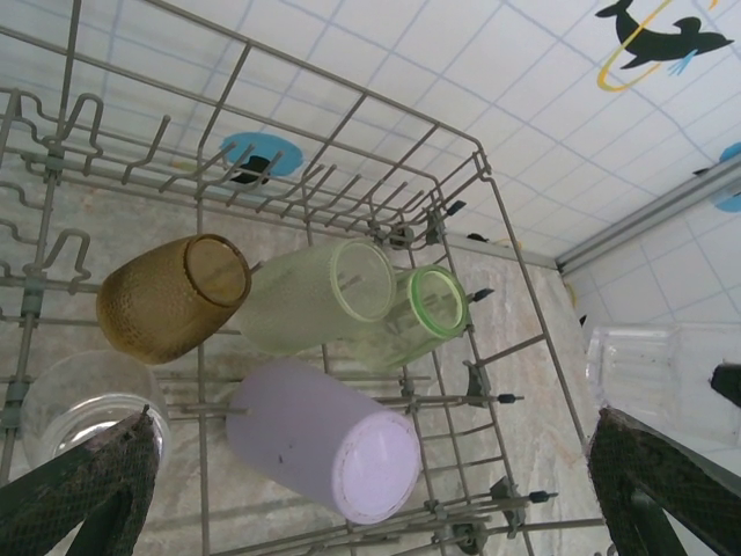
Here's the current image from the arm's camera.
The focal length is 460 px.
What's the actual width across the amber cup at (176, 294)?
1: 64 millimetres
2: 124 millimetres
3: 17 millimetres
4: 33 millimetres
1: 64 millimetres
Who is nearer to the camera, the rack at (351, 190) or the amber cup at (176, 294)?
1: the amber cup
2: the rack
1: the amber cup
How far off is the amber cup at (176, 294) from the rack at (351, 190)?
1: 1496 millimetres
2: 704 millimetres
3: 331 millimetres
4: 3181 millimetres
3: 331 millimetres
